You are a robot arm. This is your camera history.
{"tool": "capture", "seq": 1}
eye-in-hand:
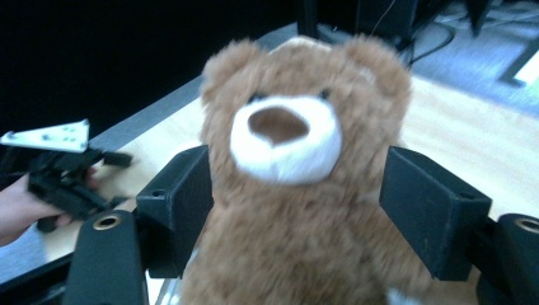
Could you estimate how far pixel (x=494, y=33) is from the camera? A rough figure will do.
From the viewpoint of this photo, pixel (x=494, y=33) is 1512mm away.
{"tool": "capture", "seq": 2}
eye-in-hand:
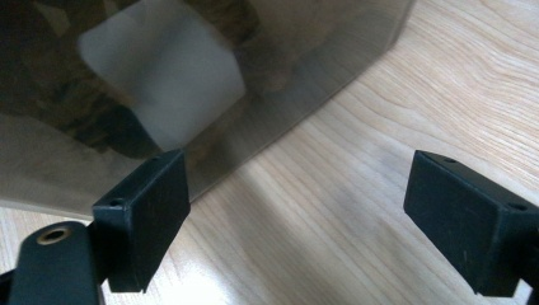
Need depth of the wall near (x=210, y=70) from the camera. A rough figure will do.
By my estimate, the wall near (x=210, y=70) is 95mm from the camera.
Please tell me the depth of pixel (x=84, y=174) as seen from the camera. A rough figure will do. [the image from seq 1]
The image puts pixel (x=84, y=174) at a depth of 405mm.
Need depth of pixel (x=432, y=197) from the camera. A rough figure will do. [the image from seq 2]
Pixel (x=432, y=197) appears at a camera distance of 82mm.
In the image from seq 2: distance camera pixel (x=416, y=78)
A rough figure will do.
The z-distance from the camera to pixel (x=416, y=78) is 151mm.
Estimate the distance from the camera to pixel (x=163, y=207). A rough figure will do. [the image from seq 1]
The estimated depth of pixel (x=163, y=207) from the camera is 68mm.
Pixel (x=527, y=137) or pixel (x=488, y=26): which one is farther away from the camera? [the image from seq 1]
As for pixel (x=527, y=137) and pixel (x=488, y=26), the farther away is pixel (x=488, y=26).
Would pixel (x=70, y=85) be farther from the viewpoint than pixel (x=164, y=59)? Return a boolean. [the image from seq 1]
false
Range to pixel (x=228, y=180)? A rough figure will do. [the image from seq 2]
Relative to the camera, pixel (x=228, y=180) sits at a depth of 142mm.
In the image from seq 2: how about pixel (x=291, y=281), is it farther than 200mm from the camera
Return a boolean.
false
